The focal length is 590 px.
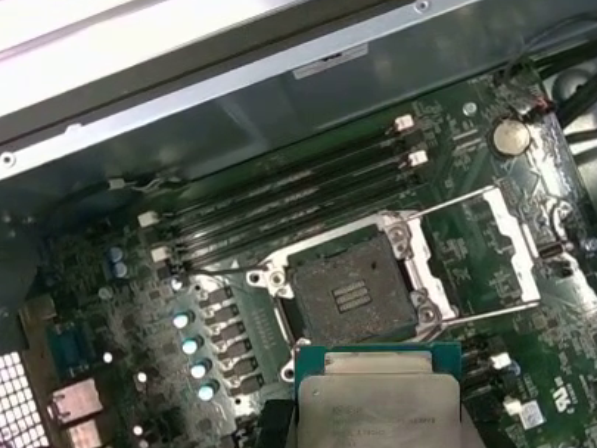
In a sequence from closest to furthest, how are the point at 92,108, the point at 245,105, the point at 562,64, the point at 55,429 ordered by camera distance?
1. the point at 92,108
2. the point at 245,105
3. the point at 55,429
4. the point at 562,64

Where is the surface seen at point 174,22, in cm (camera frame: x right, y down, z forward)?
(-7.6, -12.4, 36.1)

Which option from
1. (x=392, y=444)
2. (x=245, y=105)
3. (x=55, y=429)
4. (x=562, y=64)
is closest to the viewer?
(x=392, y=444)

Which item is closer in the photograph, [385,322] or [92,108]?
[92,108]

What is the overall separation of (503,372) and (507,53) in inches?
6.59

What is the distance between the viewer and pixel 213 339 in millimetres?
329

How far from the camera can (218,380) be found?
32.8 centimetres

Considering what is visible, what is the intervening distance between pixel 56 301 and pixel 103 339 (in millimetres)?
33

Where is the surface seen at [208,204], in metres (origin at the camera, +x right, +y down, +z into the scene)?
(-0.049, -0.011, 0.331)

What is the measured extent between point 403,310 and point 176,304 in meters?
0.125

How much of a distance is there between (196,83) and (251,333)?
0.178 metres

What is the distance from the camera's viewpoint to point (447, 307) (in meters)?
0.306

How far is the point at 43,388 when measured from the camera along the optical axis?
0.309 metres

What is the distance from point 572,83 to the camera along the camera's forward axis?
0.329 meters

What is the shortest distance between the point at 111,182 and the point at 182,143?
0.045 m

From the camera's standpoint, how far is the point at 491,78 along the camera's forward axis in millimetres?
319

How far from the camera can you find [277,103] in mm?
249

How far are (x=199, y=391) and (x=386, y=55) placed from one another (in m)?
0.201

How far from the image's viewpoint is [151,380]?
1.088 ft

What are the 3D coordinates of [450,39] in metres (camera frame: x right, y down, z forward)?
(0.062, -0.076, 0.233)

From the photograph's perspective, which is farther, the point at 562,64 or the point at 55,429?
the point at 562,64

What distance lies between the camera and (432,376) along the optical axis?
155 millimetres
